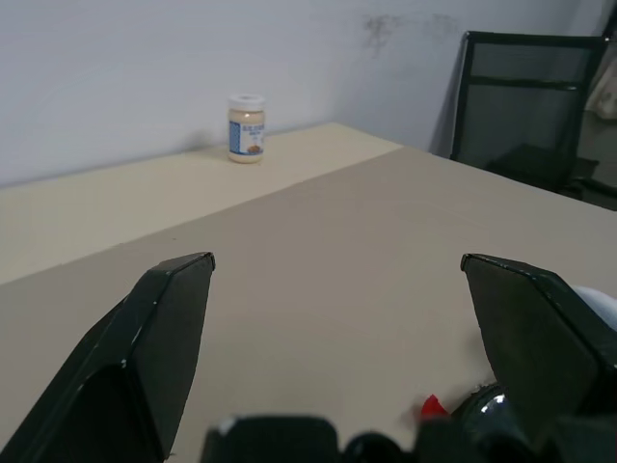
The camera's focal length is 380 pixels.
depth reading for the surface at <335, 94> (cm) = 86.4
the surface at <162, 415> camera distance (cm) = 6.7
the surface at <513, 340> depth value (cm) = 7.9
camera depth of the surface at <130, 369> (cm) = 5.9
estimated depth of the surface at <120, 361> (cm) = 5.8
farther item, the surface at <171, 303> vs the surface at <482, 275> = surface at <482, 275>
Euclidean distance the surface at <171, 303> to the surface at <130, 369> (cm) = 1.6
